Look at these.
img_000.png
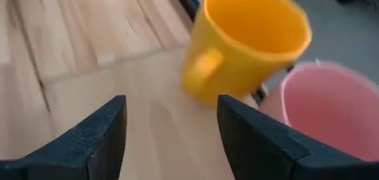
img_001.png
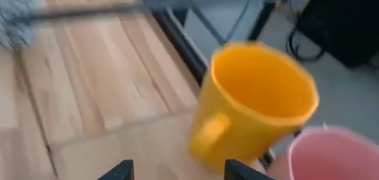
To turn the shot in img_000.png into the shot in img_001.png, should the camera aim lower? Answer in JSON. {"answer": "no"}
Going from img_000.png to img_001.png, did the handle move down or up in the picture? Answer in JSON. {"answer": "down"}
